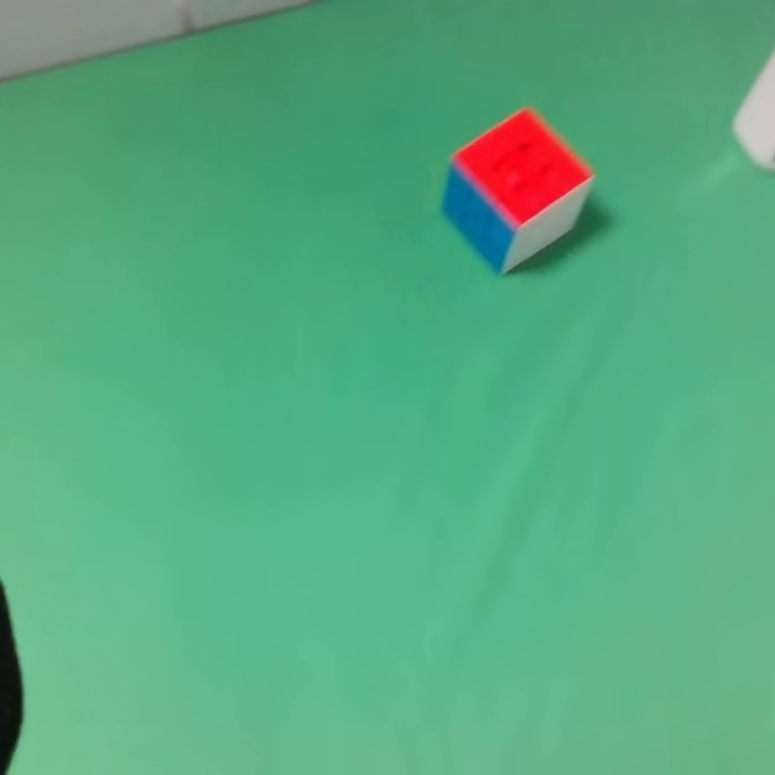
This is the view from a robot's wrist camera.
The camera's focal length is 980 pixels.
Width-wise, the puzzle cube comes in at 75 millimetres.
